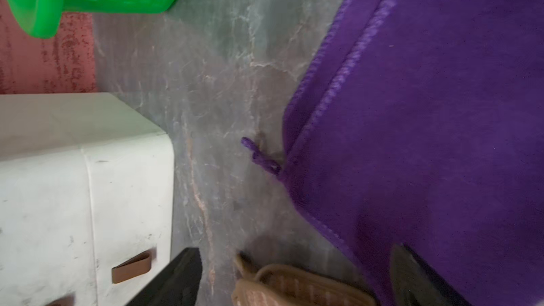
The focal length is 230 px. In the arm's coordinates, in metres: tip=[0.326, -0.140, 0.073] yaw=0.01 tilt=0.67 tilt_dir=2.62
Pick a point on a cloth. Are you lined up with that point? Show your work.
Cloth: at (452, 130)
Going straight down, the gripper lands at: (351, 196)
Gap right in the image ≈ 0.050 m
Gap up in the image ≈ 0.045 m
Image right, in the arm's axes = (cos(yaw), sin(yaw)) = (cos(0.01), sin(0.01)) = (1.000, 0.010)
Image up, in the arm's axes = (-sin(yaw), cos(yaw)) = (-0.010, 1.000)
Move = gap right * image right + gap up * image up = 0.050 * (1.000, 0.010) + 0.045 * (-0.010, 1.000) = (0.050, 0.045) m
Target = tip + move = (0.326, -0.140) + (0.050, 0.045) = (0.376, -0.095) m
Distance to move = sqrt(0.050^2 + 0.045^2) = 0.067 m
Lined up (within 0.02 m)? 0.067 >= 0.02, so no
